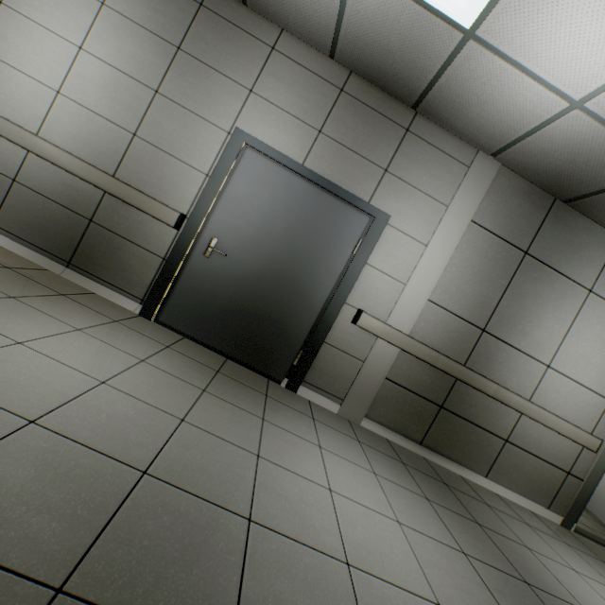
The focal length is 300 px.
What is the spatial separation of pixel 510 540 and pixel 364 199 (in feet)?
11.0

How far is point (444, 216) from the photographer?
131 inches

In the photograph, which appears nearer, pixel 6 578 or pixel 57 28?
pixel 6 578

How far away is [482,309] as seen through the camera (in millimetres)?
3449

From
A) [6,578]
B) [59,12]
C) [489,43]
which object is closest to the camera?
[6,578]

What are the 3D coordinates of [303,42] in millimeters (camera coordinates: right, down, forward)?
(15, -2697, 3133)

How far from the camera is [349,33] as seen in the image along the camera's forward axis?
276 cm

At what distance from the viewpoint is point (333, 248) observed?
10.7 ft

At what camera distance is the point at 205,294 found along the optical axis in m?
3.20

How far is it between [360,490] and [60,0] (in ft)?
16.8

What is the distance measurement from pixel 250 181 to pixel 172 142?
34.9 inches

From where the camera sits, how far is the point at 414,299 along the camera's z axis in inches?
132

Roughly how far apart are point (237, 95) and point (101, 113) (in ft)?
4.51

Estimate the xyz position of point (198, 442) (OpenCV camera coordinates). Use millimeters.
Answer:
(-574, 771, 1661)

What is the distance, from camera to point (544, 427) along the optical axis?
3592 mm

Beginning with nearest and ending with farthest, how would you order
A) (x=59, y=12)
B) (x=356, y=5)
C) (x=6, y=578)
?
(x=6, y=578) < (x=356, y=5) < (x=59, y=12)

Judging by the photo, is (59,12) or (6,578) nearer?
(6,578)

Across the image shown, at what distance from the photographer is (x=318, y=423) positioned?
2805 millimetres

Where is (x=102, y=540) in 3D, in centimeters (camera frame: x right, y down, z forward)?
(-64, 76, 96)

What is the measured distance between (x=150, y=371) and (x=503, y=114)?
369cm

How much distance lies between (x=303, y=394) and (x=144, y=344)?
170cm

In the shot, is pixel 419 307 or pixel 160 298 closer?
pixel 160 298

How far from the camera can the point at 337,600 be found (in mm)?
1179
